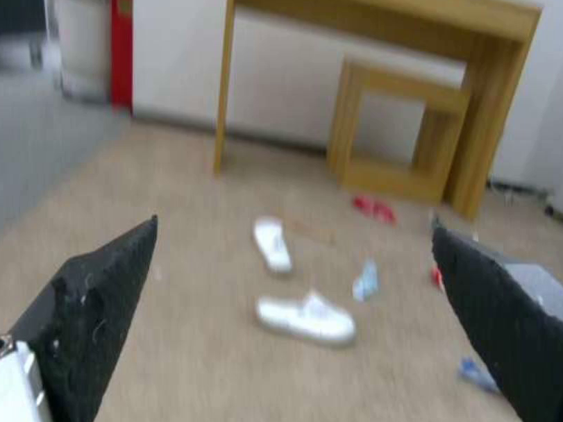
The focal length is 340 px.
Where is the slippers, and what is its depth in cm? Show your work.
Location: (307, 318)
Opposite edges: (256, 302), (355, 327)
Span in pixels = sqrt((355 - 256)^2 + (327 - 302)^2) = 102 px
True span ≈ 26.6 cm
Distance = focal length * true span / span in pixels = 340 * 26.6 / 102 = 88.7 cm
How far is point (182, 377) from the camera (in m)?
0.70
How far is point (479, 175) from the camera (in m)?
1.70
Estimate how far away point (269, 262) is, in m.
1.06
